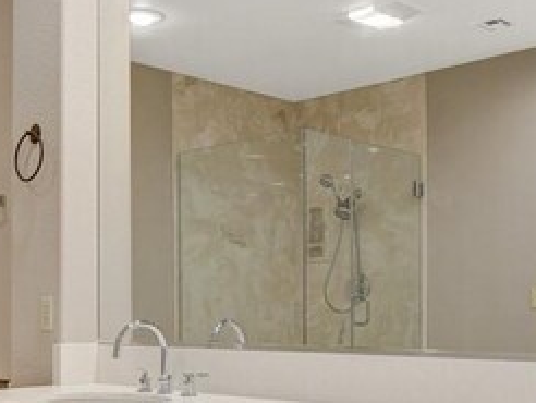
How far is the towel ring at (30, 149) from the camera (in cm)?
305.5
